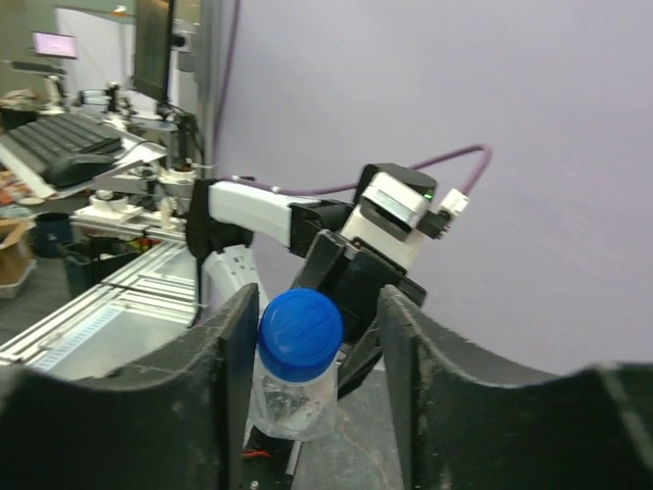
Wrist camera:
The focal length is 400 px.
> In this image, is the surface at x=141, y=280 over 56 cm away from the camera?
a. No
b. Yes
b.
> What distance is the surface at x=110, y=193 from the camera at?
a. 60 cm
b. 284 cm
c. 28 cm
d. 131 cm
d.
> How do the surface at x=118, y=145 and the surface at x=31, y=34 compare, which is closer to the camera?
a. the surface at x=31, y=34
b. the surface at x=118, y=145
b.
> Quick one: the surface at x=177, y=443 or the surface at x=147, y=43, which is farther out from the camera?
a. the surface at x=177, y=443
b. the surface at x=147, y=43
b.
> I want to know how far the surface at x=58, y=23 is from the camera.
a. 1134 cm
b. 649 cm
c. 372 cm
c.
